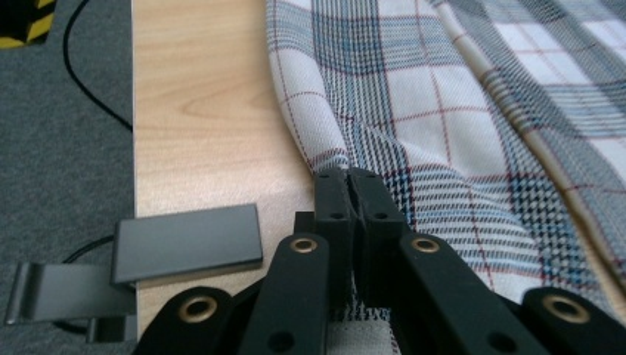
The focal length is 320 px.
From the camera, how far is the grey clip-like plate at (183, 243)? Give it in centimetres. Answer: approximately 10.5 cm
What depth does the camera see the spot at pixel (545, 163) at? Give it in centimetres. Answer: approximately 13.9 cm
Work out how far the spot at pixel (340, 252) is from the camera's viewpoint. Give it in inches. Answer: approximately 3.1 in
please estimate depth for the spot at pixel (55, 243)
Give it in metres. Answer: approximately 0.742 m
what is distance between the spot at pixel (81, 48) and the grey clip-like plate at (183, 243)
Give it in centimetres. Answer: approximately 123.3 cm
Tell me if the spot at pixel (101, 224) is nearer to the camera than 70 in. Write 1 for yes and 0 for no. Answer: 1
